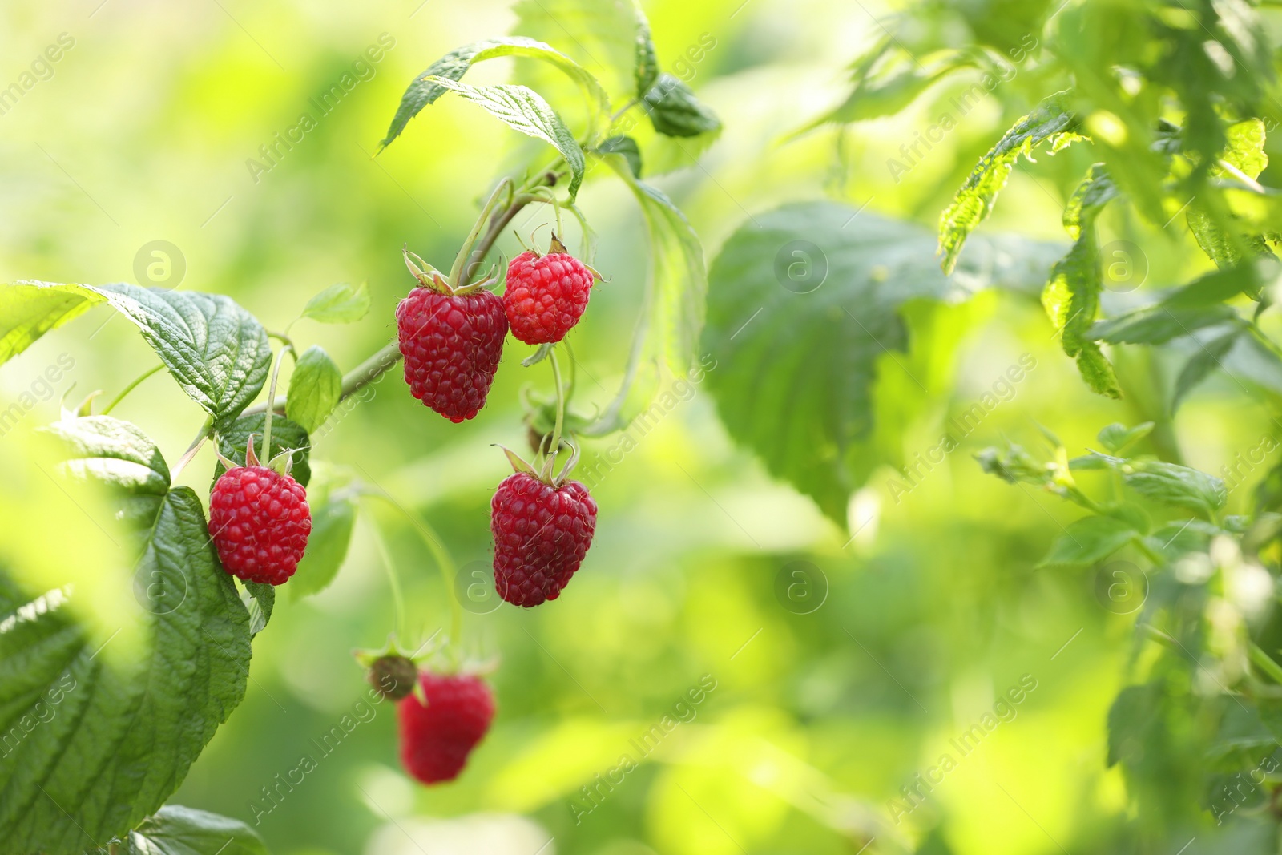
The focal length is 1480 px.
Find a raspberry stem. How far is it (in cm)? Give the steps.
Position in the image: (272, 399)
Opposite edges: (263, 459), (285, 345)
Size in the image = √((285 - 263)² + (459 - 345)²) = 116 px
Real size ≈ 1.8 cm
Distance = focal length · real size / size in the image = 1480 · 1.8 / 116 = 23.0 cm
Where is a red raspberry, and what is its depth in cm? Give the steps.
Position in the image: (538, 536)
Opposite edges: (521, 605), (550, 485)
Size in the image = √((550 - 521)² + (605 - 485)²) = 123 px
Real size ≈ 2.1 cm
Distance = focal length · real size / size in the image = 1480 · 2.1 / 123 = 25.3 cm
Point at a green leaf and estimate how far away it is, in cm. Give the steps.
Position in the image: (828, 331)
Opposite edges: (736, 438), (918, 228)
Size in the image = √((918 - 736)² + (438 - 228)²) = 278 px
Real size ≈ 6.6 cm
Distance = focal length · real size / size in the image = 1480 · 6.6 / 278 = 35.1 cm
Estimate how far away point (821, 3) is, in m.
0.48
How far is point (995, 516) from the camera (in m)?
0.44
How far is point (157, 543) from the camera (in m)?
0.22
